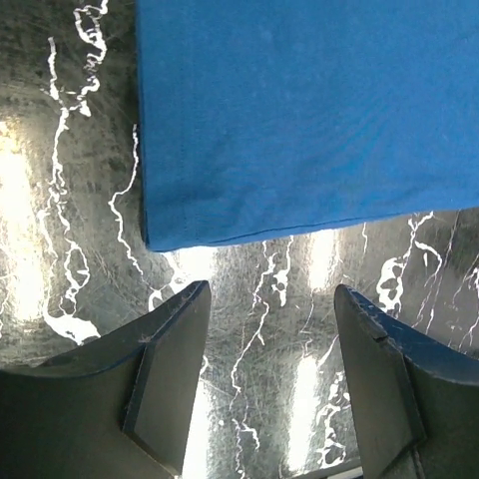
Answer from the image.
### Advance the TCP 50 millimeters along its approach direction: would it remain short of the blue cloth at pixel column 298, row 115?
Yes.

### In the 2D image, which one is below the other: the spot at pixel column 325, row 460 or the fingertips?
The spot at pixel column 325, row 460.

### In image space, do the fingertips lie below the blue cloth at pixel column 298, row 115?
Yes.

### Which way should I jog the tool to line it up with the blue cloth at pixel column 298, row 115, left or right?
Right.

